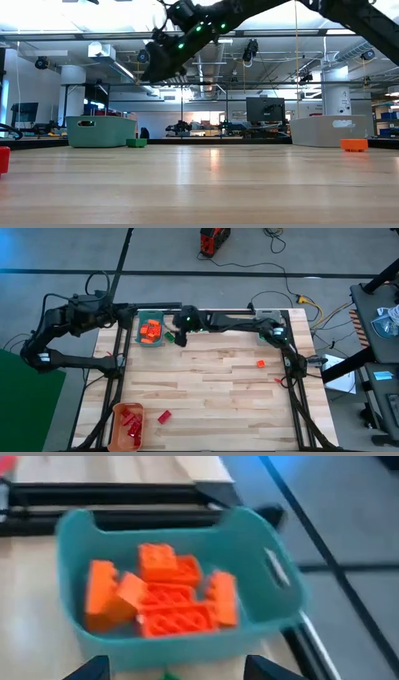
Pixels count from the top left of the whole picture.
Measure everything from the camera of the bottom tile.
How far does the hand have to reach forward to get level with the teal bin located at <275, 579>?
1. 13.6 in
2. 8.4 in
2
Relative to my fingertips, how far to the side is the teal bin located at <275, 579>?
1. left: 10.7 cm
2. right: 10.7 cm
2
